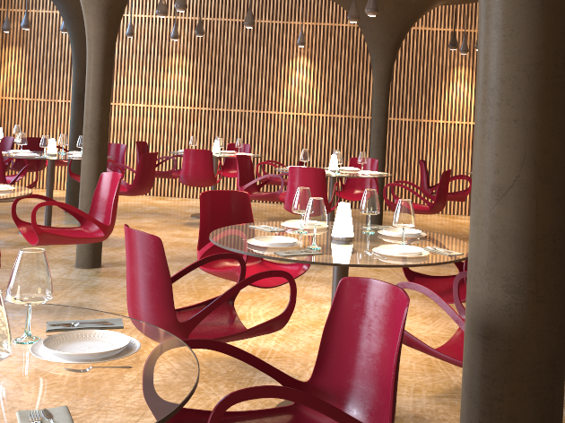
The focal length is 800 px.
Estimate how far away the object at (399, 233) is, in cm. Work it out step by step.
Edge pixels: (377, 232), (426, 233)
Actual span ≈ 33.0 cm
Span in the image = sqrt((426 - 377)^2 + (233 - 232)^2) = 49 px
Depth = focal length * actual span / span in the image = 800 * 33.0 / 49 = 538.8 cm
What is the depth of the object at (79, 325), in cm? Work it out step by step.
Edge pixels: (46, 326), (122, 323)
Actual span ≈ 26.6 cm
Span in the image = sqrt((122 - 46)^2 + (326 - 323)^2) = 76 px
Depth = focal length * actual span / span in the image = 800 * 26.6 / 76 = 280.0 cm
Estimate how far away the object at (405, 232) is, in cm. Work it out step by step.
Edge pixels: (379, 232), (425, 234)
Actual span ≈ 31.5 cm
Span in the image = sqrt((425 - 379)^2 + (234 - 232)^2) = 46 px
Depth = focal length * actual span / span in the image = 800 * 31.5 / 46 = 547.8 cm
